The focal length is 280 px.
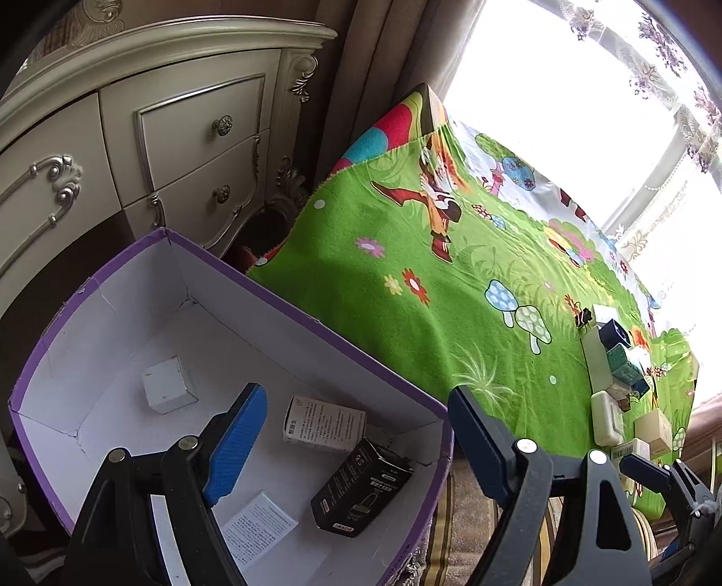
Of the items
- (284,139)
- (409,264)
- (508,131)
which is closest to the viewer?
(409,264)

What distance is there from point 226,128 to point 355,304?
28.1cm

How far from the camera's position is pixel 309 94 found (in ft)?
1.24

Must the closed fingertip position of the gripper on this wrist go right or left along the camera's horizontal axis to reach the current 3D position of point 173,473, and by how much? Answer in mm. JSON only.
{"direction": "left", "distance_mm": 49}

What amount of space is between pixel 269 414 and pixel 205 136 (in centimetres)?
33.5

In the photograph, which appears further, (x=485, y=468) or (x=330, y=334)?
(x=330, y=334)

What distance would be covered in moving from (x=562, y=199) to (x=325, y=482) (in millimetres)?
742

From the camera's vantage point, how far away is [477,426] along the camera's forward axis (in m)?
0.08

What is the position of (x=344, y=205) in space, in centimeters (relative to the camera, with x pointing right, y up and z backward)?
(-1.0, 8.9, -22.3)

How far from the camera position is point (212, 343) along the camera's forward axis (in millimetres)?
276

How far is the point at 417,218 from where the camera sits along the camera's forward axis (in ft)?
0.95

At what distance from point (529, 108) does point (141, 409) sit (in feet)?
2.89

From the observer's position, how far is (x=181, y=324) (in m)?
0.28

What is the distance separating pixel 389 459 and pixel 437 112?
0.49 metres

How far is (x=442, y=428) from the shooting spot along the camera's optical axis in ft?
0.59

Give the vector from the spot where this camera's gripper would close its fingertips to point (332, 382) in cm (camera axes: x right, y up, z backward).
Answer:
(-2.1, -2.9, -11.0)

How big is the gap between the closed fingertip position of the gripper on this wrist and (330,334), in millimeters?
67

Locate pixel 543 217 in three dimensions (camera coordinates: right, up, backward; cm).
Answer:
(41.3, 20.8, -48.6)

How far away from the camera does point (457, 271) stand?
273 millimetres

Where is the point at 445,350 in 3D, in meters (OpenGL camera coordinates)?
(0.070, -0.030, -0.208)

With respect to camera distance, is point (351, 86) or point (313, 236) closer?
point (313, 236)

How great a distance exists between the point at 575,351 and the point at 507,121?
55.0cm

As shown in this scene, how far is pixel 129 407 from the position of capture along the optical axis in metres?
0.21

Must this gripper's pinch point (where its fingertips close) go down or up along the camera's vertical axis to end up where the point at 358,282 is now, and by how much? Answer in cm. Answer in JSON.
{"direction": "up", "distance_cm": 5.5}

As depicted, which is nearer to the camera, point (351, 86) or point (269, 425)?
point (269, 425)

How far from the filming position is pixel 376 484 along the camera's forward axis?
0.600 feet

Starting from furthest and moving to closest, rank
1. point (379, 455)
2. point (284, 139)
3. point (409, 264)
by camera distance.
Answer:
point (284, 139) > point (409, 264) > point (379, 455)
